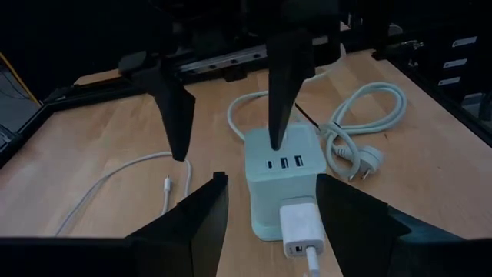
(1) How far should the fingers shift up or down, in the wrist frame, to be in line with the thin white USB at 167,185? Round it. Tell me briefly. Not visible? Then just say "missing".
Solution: Around 11 cm down, I think.
